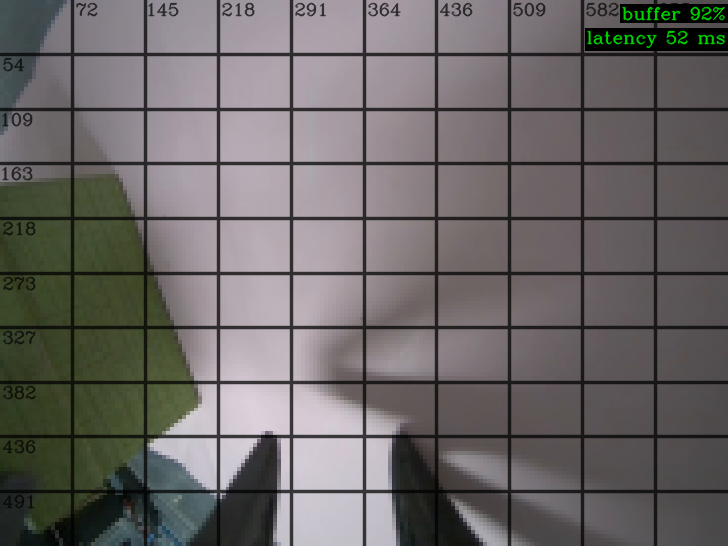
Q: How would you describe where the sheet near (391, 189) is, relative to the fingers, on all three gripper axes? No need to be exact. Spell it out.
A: Fourteen millimetres to the right, seventy-two millimetres up, eleven millimetres forward.
